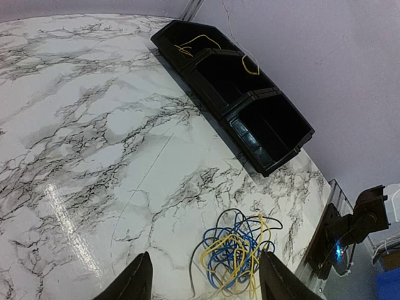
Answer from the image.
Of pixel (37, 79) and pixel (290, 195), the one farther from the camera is pixel (290, 195).
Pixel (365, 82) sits 39.7 centimeters from the camera.
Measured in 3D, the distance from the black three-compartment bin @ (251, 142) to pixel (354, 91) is 34.7 centimeters.
